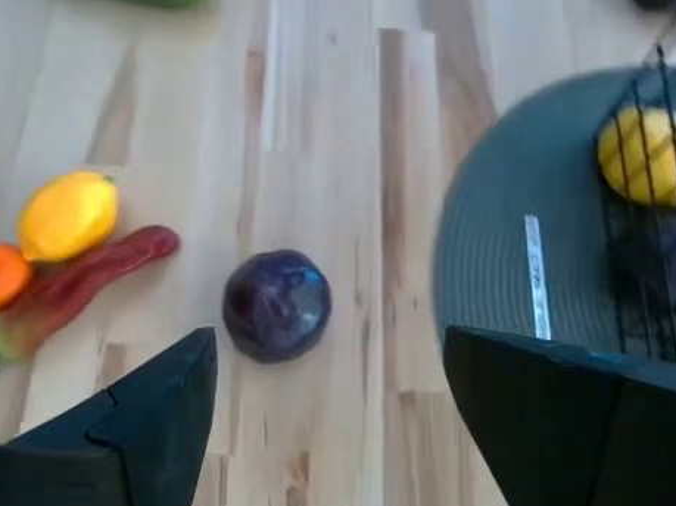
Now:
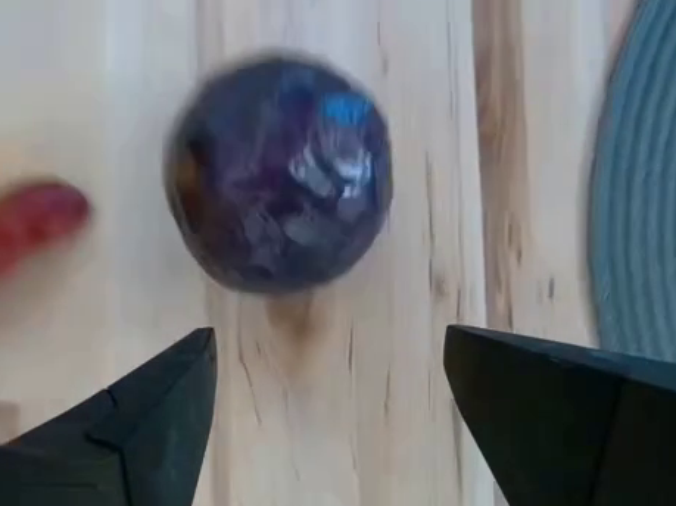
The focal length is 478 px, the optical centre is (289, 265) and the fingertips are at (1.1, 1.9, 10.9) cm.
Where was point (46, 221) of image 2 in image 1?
[159, 246]
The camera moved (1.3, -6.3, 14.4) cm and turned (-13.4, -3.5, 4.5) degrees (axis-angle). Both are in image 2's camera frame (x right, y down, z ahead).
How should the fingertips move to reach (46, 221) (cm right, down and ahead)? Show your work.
Match in image 1: (159, 246)
Lens distortion: small
With the camera's turn undone = (159, 246) rotated by (13.4, 3.5, -4.5) degrees = (180, 142)
Parallax in x = 180 − 46 = 134 px
Pixels from centre = 180 − 289 = -109 px
Depth = (focal length × move right − pixels from centre × move ahead) ÷ parallax = (478 × 1.3 − (-109) × 14.4) ÷ 134 = (621.4 − (-1569.6)) ÷ 134 = 2191 ÷ 134 = 16.4 cm
Right of the camera = (x − centre x) × depth ÷ focal length = (46 − 289) × 16.4 ÷ 478 = -8.3 cm
Down from the camera = (y − centre y) × depth ÷ focal length = (221 − 265) × 16.4 ÷ 478 = -1.5 cm
Offset = (right, down, depth) − fingertips = (-8.3, -1.5, 16.4) − (1.1, 1.9, 10.9) = (-9.4, -3.4, 5.5) cm
Between the fingers? no
